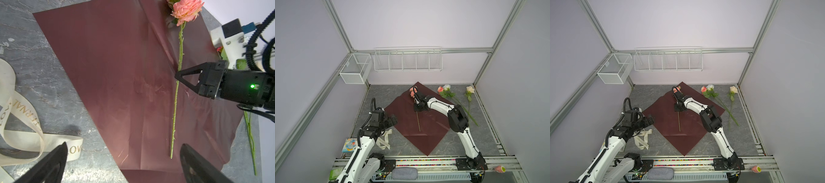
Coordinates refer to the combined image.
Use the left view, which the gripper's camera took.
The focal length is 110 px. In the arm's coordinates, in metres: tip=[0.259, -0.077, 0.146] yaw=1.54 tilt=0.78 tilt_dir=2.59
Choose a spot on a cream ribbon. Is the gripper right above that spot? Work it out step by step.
Cream ribbon: pixel (8, 95)
Going straight down, the gripper lands at: (87, 129)
Error right in the picture ≈ -0.117 m
Error up in the picture ≈ 0.051 m
Picture right, in the arm's axes = (cos(yaw), sin(yaw)) = (cos(1.54), sin(1.54)) = (0.031, 1.000)
Picture up, in the arm's axes = (-sin(yaw), cos(yaw)) = (-1.000, 0.031)
Move = error right × picture right + error up × picture up = -0.117 × (0.031, 1.000) + 0.051 × (-1.000, 0.031) = (-0.055, -0.115) m
New position = tip + move = (0.259, -0.077) + (-0.055, -0.115) = (0.204, -0.192) m
Distance to move = √((-0.055)² + (-0.115)²) = 0.127 m
Lined up (within 0.02 m)? 0.127 ≥ 0.02, so no
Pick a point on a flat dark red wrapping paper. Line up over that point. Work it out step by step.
Flat dark red wrapping paper: pixel (114, 57)
Going straight down, the gripper lands at: (87, 129)
Error right in the picture ≈ 0.052 m
Error up in the picture ≈ 0.141 m
Picture right, in the arm's axes = (cos(yaw), sin(yaw)) = (cos(1.54), sin(1.54)) = (0.031, 1.000)
Picture up, in the arm's axes = (-sin(yaw), cos(yaw)) = (-1.000, 0.031)
Move = error right × picture right + error up × picture up = 0.052 × (0.031, 1.000) + 0.141 × (-1.000, 0.031) = (-0.139, 0.056) m
New position = tip + move = (0.259, -0.077) + (-0.139, 0.056) = (0.120, -0.021) m
Distance to move = √((-0.139)² + 0.056²) = 0.150 m
Lined up before moving (within 0.02 m)? 0.150 ≥ 0.02, so no
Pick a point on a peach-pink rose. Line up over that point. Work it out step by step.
Peach-pink rose: pixel (186, 8)
Going straight down, the gripper lands at: (87, 129)
Error right in the picture ≈ 0.216 m
Error up in the picture ≈ 0.268 m
Picture right, in the arm's axes = (cos(yaw), sin(yaw)) = (cos(1.54), sin(1.54)) = (0.031, 1.000)
Picture up, in the arm's axes = (-sin(yaw), cos(yaw)) = (-1.000, 0.031)
Move = error right × picture right + error up × picture up = 0.216 × (0.031, 1.000) + 0.268 × (-1.000, 0.031) = (-0.261, 0.224) m
New position = tip + move = (0.259, -0.077) + (-0.261, 0.224) = (-0.002, 0.147) m
Distance to move = √((-0.261)² + 0.224²) = 0.344 m
Lined up before moving (within 0.02 m)? 0.344 ≥ 0.02, so no
